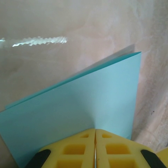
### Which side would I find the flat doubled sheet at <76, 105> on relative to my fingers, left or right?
Left

